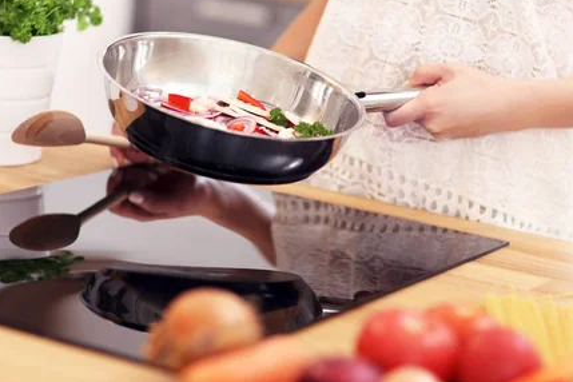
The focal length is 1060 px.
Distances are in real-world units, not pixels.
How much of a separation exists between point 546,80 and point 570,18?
0.40 ft

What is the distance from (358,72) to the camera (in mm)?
1393

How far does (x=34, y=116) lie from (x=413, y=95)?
1.39 ft

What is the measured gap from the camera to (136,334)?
0.76 meters

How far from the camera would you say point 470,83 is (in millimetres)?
1218

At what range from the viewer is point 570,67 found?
4.35 feet

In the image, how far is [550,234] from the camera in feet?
4.40

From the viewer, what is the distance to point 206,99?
1090 millimetres

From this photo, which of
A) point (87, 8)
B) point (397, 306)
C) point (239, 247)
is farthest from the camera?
point (87, 8)

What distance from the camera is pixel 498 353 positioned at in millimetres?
619

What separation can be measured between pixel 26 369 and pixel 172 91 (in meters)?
0.56

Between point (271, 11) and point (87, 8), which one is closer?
point (87, 8)

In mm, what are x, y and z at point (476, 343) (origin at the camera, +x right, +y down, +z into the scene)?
(113, 91, 629)

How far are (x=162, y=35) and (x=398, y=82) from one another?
1.11 ft

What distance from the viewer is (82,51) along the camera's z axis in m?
2.72

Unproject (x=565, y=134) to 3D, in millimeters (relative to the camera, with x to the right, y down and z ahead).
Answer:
(351, -71, 1325)

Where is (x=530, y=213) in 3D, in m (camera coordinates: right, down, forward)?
(0.31, 0.03, 1.33)

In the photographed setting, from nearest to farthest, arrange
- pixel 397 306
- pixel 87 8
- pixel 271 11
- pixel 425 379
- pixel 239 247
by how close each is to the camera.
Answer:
pixel 425 379
pixel 397 306
pixel 239 247
pixel 87 8
pixel 271 11

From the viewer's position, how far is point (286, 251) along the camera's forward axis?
102 centimetres

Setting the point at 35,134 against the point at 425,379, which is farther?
the point at 35,134

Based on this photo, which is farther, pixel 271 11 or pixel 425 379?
pixel 271 11

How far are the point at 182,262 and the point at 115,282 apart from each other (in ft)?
0.30

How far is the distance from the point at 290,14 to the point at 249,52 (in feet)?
5.29
